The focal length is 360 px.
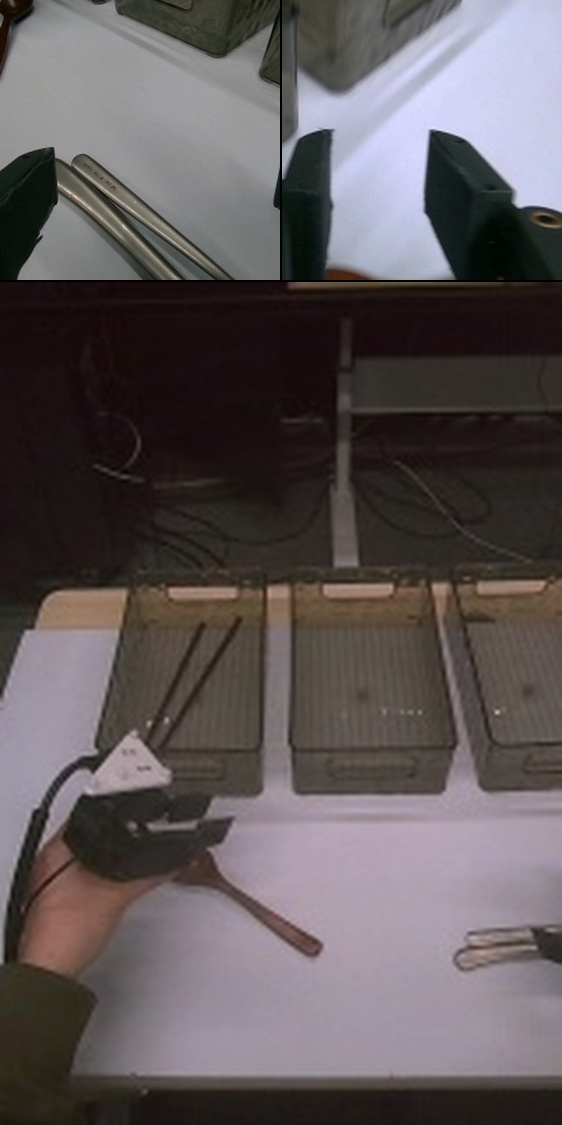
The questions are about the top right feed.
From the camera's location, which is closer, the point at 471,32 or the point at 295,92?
the point at 295,92

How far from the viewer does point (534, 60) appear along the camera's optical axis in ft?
0.908

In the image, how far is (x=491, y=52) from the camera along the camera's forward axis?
0.273 metres

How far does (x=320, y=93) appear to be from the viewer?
0.214 m

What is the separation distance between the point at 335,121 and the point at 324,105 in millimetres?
14

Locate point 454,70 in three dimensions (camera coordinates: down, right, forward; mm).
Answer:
(-47, 21, 253)

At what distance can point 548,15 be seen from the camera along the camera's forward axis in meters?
0.315

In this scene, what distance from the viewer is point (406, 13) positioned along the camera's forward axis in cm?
22.6

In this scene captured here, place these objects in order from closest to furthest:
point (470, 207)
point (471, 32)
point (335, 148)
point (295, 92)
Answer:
point (470, 207) < point (295, 92) < point (335, 148) < point (471, 32)

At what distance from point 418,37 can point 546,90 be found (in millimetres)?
93

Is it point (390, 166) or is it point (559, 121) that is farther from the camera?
point (559, 121)

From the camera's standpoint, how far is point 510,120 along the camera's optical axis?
0.236 meters

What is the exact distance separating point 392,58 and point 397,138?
0.066 metres

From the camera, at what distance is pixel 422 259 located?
6.74 inches

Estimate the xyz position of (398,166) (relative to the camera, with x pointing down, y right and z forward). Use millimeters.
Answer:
(14, -13, 198)

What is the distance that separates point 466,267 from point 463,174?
20 millimetres

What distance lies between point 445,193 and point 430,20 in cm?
20.1

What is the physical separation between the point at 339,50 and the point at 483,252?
0.142 m

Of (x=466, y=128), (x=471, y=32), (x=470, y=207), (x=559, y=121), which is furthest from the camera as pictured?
(x=471, y=32)

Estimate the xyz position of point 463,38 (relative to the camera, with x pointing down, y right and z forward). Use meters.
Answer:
(-0.074, 0.029, 0.275)

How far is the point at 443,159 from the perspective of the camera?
91 millimetres

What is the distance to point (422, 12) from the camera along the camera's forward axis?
24.2 cm
